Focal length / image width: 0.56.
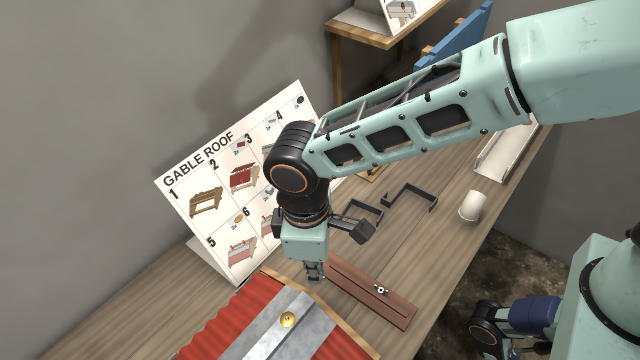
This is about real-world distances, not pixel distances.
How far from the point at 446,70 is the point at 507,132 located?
0.93 metres

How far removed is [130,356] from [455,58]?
808 mm

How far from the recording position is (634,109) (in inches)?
9.81

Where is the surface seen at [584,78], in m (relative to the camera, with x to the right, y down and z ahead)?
(0.169, -0.065, 0.235)

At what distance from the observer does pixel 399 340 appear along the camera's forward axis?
2.420ft

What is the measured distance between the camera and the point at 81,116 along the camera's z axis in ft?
2.00

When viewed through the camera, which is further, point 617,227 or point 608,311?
point 617,227

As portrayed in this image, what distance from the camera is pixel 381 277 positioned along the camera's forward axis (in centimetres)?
83.1

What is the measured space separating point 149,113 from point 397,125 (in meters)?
0.56

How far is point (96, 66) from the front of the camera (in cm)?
59.3

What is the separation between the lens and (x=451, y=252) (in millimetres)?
863

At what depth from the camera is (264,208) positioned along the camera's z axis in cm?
86.4

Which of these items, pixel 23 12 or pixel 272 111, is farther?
pixel 272 111

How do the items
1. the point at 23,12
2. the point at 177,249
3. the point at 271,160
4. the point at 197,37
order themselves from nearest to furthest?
1. the point at 271,160
2. the point at 23,12
3. the point at 197,37
4. the point at 177,249

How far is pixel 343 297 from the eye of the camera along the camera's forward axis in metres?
0.80

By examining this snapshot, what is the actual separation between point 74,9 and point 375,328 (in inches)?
29.97

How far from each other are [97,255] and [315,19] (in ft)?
2.48

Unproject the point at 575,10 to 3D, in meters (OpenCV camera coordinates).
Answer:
(0.173, -0.115, 0.249)

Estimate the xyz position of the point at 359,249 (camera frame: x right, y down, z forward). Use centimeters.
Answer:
(9.5, 16.7, 88.2)

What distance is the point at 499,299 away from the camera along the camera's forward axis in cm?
157.3

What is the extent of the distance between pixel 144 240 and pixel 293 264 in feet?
1.13

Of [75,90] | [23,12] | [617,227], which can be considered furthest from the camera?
[617,227]

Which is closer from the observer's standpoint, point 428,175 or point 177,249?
point 177,249
